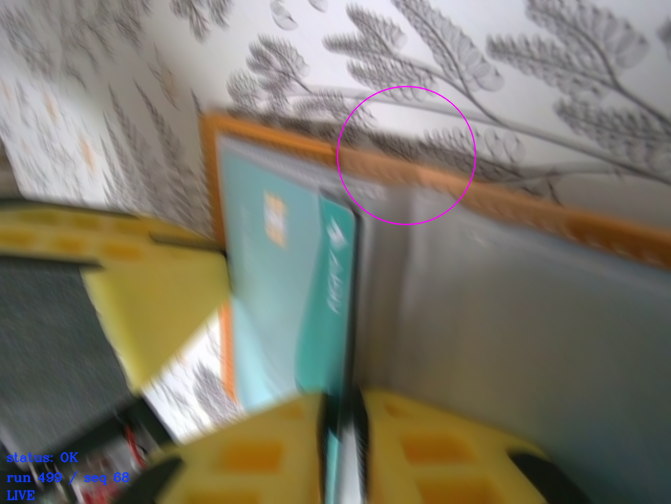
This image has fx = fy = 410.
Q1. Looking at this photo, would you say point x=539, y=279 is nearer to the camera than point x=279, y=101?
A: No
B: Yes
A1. B

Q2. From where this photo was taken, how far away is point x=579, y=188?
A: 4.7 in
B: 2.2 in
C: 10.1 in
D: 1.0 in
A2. B

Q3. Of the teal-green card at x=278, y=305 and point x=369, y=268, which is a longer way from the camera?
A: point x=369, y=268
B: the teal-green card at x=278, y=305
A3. B

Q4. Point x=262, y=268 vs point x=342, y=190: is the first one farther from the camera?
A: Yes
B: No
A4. A

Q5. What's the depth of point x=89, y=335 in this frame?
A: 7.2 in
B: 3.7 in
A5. B

